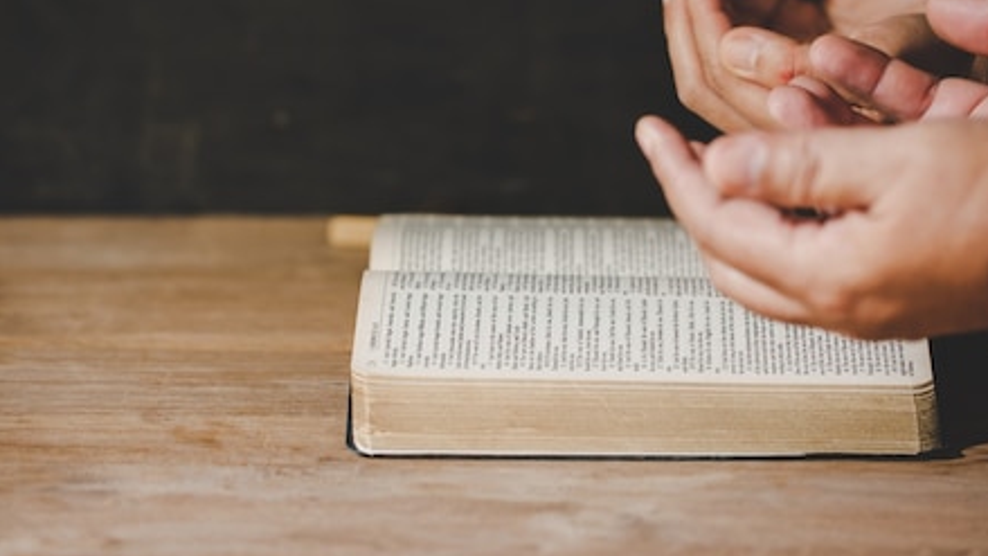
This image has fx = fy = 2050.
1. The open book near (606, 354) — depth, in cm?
74.4 centimeters
